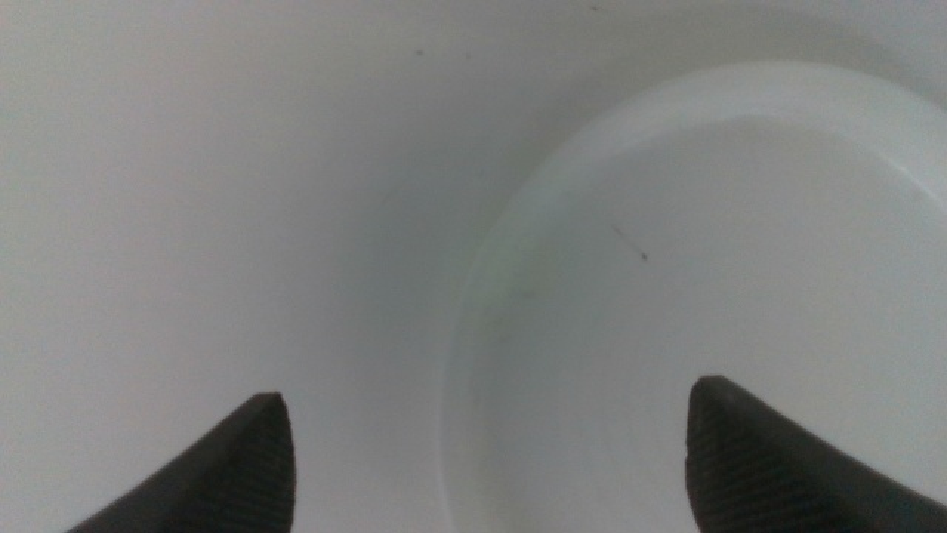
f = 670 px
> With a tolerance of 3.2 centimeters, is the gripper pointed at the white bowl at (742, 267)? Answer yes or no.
No
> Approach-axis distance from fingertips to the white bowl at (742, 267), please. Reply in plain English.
Around 8.3 centimeters to go.
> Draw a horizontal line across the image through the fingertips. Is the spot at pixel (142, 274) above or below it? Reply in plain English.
The spot at pixel (142, 274) appears above the fingertips in the image.
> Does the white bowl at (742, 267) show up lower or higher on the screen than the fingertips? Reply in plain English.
The white bowl at (742, 267) is higher in the shot.
